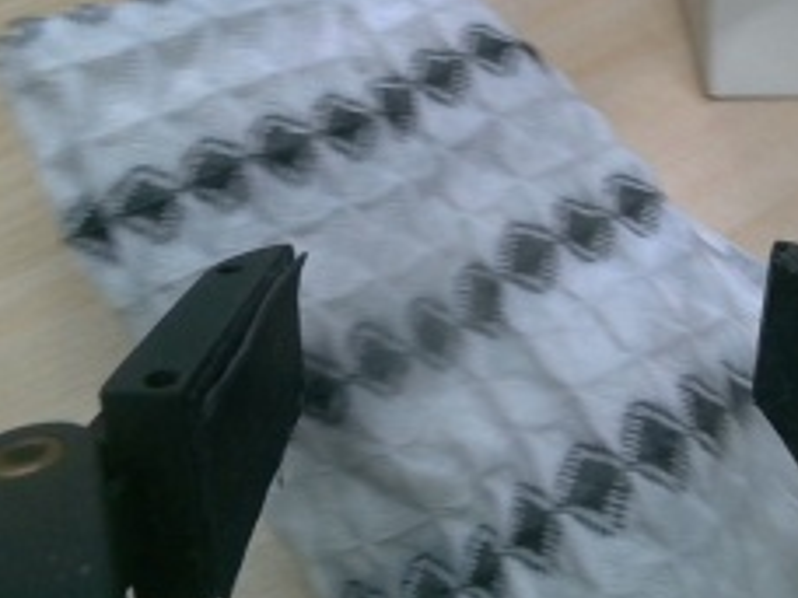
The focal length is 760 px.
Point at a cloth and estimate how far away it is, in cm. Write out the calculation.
Location: (505, 232)
Edge pixels: (269, 517), (691, 216)
Size in the image = sqrt((691 - 269)^2 + (517 - 216)^2) = 518 px
True size ≈ 9.0 cm
Distance = focal length * true size / size in the image = 760 * 9.0 / 518 = 13.2 cm
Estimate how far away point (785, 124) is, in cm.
16.3
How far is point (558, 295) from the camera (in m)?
0.132
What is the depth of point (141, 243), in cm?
12.9
